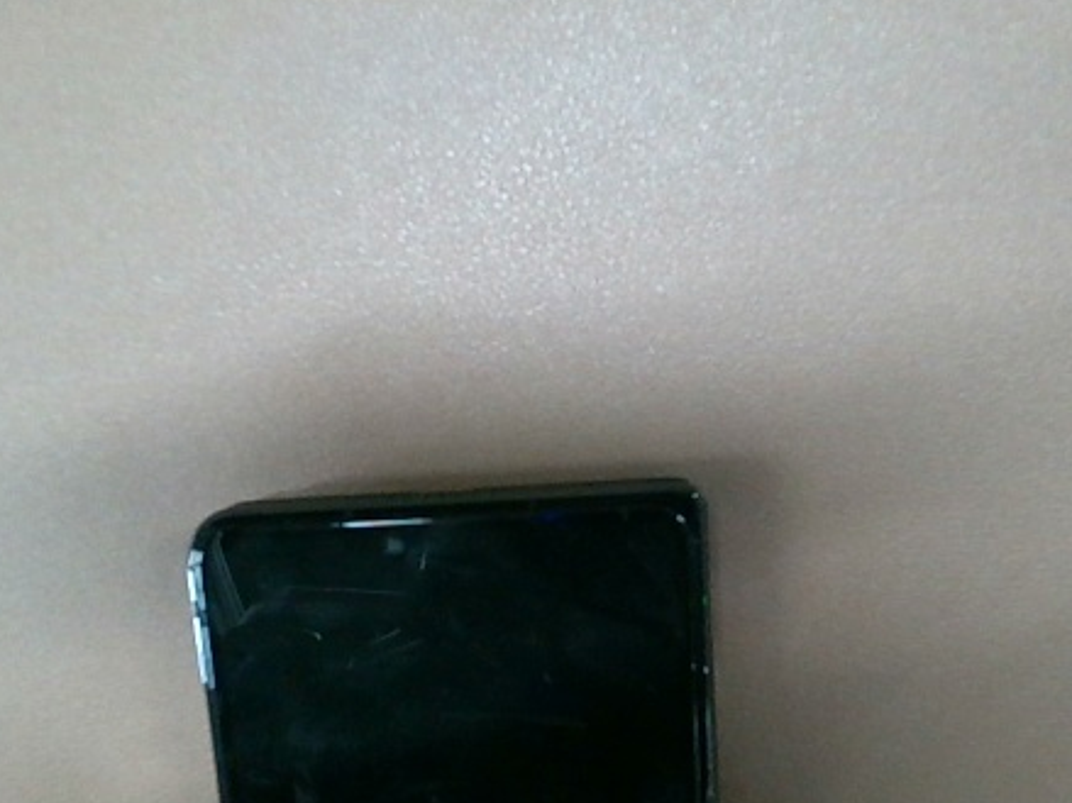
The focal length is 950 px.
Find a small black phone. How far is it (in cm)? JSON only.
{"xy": [462, 716], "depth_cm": 12.6}
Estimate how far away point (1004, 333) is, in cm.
13.2
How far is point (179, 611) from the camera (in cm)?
14.2
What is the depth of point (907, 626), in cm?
14.0
